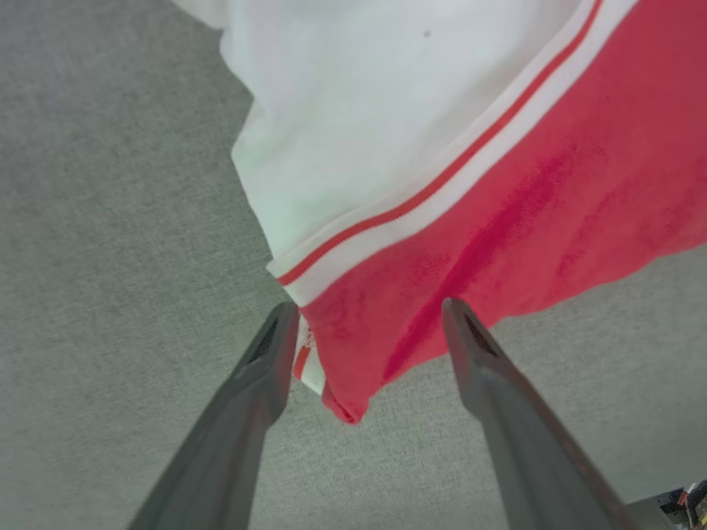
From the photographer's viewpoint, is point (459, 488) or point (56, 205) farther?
point (459, 488)

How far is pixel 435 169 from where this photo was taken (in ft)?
0.411

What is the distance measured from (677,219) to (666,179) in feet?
0.061

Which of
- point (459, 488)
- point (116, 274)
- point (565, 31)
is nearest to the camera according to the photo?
point (565, 31)

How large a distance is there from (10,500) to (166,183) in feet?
0.620

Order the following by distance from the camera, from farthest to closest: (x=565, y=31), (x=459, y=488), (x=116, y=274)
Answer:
1. (x=459, y=488)
2. (x=116, y=274)
3. (x=565, y=31)

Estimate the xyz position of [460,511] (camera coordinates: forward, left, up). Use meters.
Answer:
(0.195, -0.058, -0.134)

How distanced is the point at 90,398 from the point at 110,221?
8.2 centimetres

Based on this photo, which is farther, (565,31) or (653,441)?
(653,441)

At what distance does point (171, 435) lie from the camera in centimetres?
16.9

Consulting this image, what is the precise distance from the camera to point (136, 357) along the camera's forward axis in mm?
156

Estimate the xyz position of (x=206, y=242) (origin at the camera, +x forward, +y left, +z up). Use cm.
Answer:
(14.0, 5.6, 0.9)

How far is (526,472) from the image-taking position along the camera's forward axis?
0.060m

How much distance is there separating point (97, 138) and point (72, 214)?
31mm

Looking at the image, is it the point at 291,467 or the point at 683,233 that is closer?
the point at 683,233

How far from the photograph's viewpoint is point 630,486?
0.202 m

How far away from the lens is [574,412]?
0.176 metres

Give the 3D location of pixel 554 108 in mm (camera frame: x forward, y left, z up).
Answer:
(119, -69, 54)

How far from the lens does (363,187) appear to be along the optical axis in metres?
0.127

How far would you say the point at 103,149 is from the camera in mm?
129

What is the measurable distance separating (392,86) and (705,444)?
26.0cm

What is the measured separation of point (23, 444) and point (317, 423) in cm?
13.6

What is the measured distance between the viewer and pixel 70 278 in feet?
0.475
